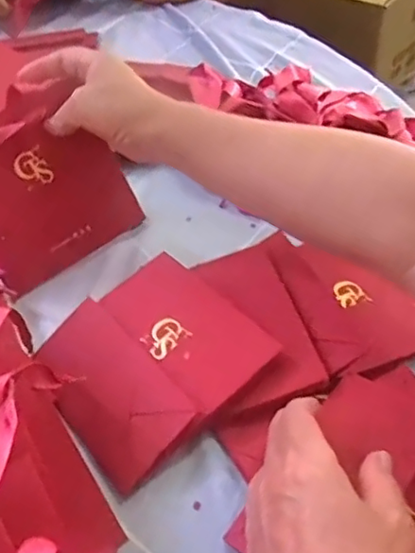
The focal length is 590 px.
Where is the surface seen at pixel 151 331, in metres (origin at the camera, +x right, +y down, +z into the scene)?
(-0.041, 0.040, 0.427)

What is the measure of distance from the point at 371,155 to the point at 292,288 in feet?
0.398

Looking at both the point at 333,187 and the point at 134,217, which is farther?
the point at 134,217

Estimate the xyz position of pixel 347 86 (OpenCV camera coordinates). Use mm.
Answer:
(183, -249, 778)

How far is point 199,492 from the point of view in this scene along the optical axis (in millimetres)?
363

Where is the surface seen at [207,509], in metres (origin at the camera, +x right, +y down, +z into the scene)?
(0.000, 0.142, 0.356)

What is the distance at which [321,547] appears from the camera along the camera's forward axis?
24.6cm

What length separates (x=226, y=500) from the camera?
35.9cm

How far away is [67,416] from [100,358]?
0.045 metres

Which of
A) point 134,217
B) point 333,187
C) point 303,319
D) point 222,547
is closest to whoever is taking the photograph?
point 222,547

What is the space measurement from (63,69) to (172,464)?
321 mm

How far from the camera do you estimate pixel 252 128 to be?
40.4 cm

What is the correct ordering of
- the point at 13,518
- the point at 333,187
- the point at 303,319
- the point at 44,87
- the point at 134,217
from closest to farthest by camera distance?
1. the point at 13,518
2. the point at 333,187
3. the point at 303,319
4. the point at 44,87
5. the point at 134,217

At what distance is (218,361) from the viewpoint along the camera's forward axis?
1.299ft

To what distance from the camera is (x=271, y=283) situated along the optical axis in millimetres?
450

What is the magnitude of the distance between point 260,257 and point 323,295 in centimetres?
5.7

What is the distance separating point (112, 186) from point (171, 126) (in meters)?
0.132

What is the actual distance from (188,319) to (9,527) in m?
0.191

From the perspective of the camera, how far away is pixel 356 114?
1.674 feet

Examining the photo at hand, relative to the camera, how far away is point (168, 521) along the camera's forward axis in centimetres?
35.3

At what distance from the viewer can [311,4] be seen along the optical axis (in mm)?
1402

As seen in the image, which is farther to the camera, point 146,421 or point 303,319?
point 303,319

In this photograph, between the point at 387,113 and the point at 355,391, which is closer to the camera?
the point at 355,391
